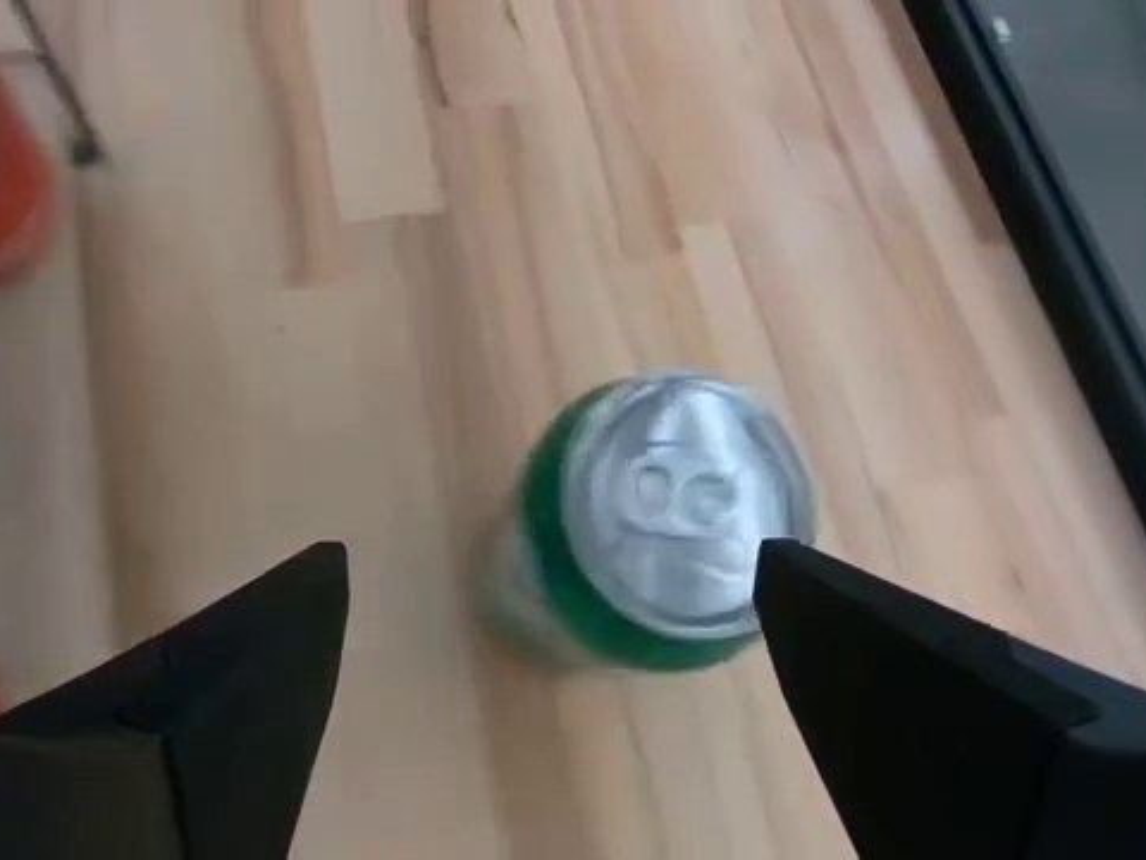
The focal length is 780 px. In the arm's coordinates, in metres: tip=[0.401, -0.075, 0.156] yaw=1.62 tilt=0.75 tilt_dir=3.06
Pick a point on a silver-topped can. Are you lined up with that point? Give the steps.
Silver-topped can: at (667, 481)
Going straight down, the gripper lands at: (463, 667)
Gap right in the image ≈ 0.029 m
Gap up in the image ≈ 0.026 m
Image right, in the arm's axes = (cos(yaw), sin(yaw)) = (cos(1.62), sin(1.62)) = (-0.049, 0.999)
Image up, in the arm's axes = (-sin(yaw), cos(yaw)) = (-0.999, -0.049)
Move = gap right × image right + gap up × image up = 0.029 × (-0.049, 0.999) + 0.026 × (-0.999, -0.049) = (-0.027, 0.028) m
New position = tip + move = (0.401, -0.075) + (-0.027, 0.028) = (0.374, -0.047) m
Length of the move = √((-0.027)² + 0.028²) = 0.039 m
Lined up (within 0.02 m)? 0.039 ≥ 0.02, so no
